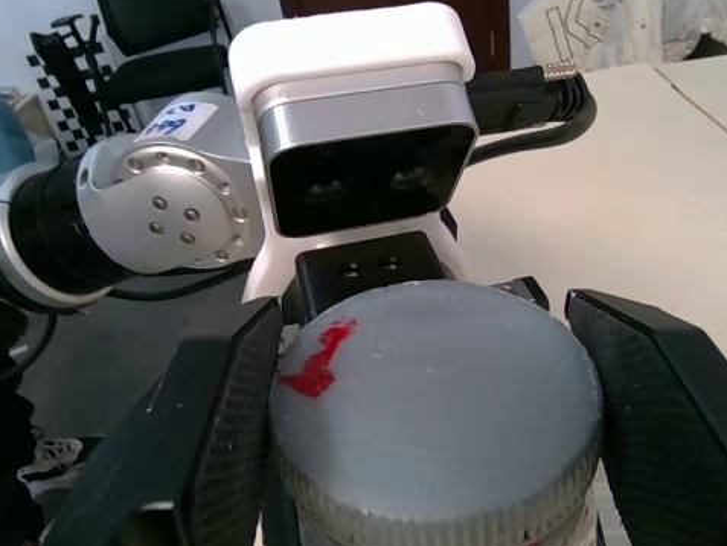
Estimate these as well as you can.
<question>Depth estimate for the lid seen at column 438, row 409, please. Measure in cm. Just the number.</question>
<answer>8.2</answer>
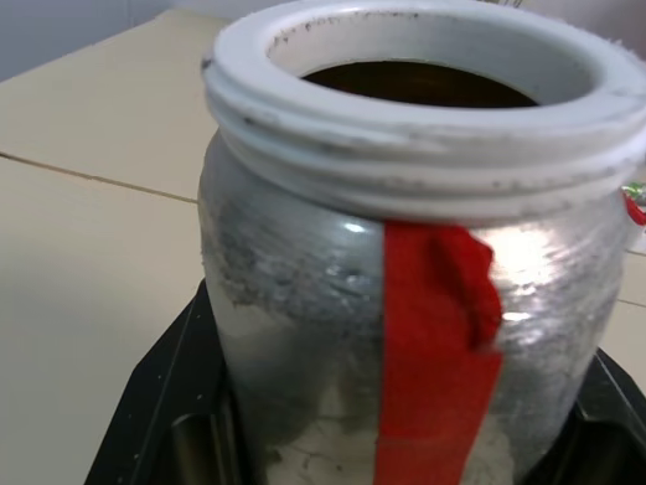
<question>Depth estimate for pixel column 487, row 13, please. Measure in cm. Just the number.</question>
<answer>6.0</answer>
